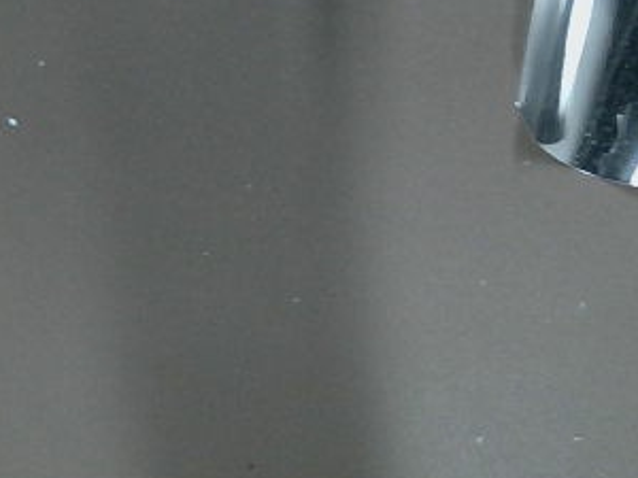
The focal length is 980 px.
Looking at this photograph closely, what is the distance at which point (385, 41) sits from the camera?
1.111 ft

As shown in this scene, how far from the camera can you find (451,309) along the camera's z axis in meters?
0.35

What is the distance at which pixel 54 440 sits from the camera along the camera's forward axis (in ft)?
1.23

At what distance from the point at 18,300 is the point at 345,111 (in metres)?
0.14

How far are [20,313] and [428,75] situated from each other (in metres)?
0.17

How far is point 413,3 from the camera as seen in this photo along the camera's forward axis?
336 millimetres

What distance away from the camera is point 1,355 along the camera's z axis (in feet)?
1.22

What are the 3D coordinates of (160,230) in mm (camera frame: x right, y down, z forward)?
(-56, -3, 358)

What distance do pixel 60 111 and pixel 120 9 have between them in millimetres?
42

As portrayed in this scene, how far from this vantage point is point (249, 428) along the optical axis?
362mm

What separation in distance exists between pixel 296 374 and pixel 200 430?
41 millimetres

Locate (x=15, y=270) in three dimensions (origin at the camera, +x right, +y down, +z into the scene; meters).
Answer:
(-0.108, 0.011, 0.368)

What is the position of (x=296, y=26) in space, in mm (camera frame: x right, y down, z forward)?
(-8, -74, 343)

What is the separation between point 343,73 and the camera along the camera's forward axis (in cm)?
34.2

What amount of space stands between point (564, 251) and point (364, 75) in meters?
0.09

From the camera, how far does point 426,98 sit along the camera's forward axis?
339 millimetres

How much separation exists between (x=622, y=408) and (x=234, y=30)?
0.625 ft

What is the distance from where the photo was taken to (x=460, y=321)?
0.35 meters

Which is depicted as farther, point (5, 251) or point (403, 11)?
point (5, 251)

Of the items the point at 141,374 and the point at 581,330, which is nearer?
the point at 581,330
